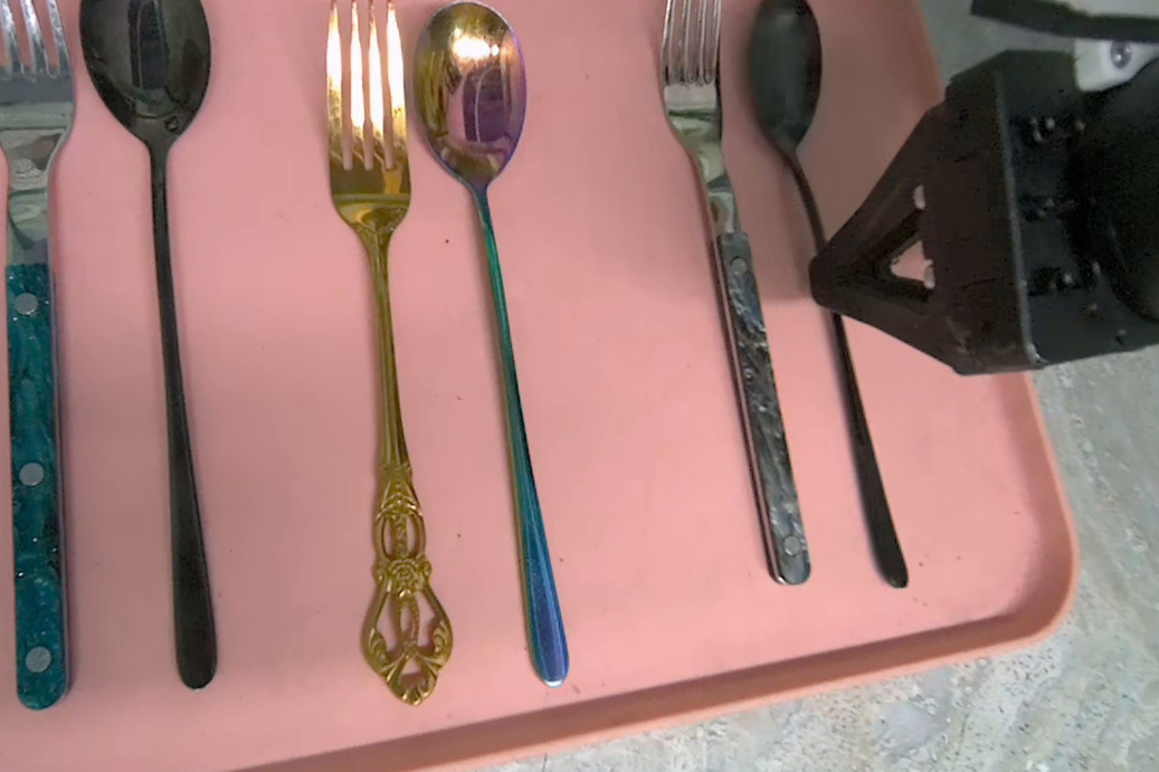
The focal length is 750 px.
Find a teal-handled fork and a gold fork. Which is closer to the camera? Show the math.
Teal-handled fork: at (34, 193), depth ≈ 22.7 cm
Gold fork: at (369, 113), depth ≈ 25.6 cm
Depths: 22.7 < 25.6
Answer: teal-handled fork
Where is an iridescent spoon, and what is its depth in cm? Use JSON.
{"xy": [473, 78], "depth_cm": 24.7}
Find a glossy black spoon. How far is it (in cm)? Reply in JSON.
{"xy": [145, 31], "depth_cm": 23.3}
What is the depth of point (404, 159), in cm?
25.4
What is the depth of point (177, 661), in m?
0.209
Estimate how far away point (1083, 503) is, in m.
0.290
